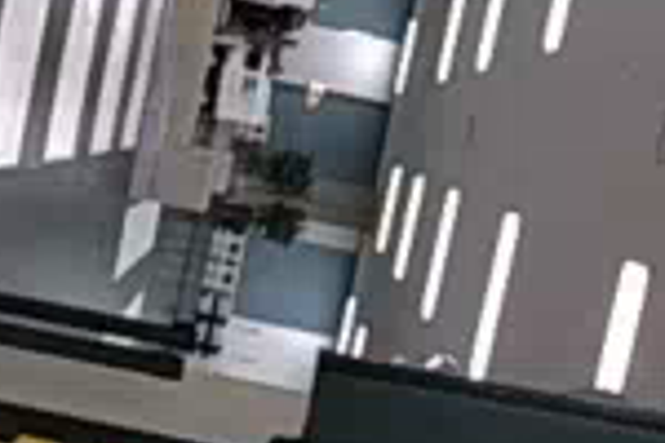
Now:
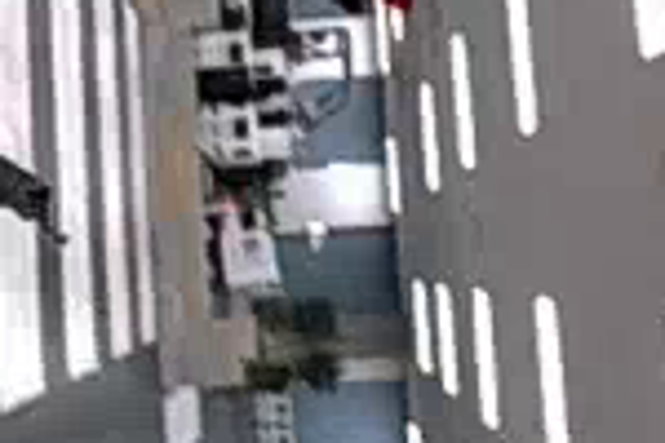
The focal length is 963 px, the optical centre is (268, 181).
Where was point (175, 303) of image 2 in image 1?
[161, 118]
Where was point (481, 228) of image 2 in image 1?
[474, 129]
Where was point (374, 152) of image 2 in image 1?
[395, 28]
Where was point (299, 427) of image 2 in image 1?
[245, 268]
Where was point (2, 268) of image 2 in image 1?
[6, 35]
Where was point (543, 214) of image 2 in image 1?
[537, 134]
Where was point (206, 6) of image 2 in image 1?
out of view
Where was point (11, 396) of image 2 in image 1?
out of view
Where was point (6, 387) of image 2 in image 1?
out of view
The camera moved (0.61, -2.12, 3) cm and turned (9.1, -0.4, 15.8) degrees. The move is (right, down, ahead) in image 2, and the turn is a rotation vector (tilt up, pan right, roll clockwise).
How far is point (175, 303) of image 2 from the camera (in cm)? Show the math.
Match in image 1: (161, 118)
Lens distortion: small
Corrected for the turn = (161, 118) rotated by (-9.1, 0.4, -15.8) degrees = (175, 300)
Shift in y = 300 - 303 = -3 px, too small to triangulate
Depth ~ 634.9 cm
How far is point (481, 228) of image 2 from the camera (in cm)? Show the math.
Match in image 1: (474, 129)
Lens distortion: small
Corrected for the turn = (474, 129) rotated by (-9.1, 0.4, -15.8) degrees = (480, 225)
Shift in y = 225 - 228 = -3 px, too small to triangulate
Depth ~ 794.2 cm
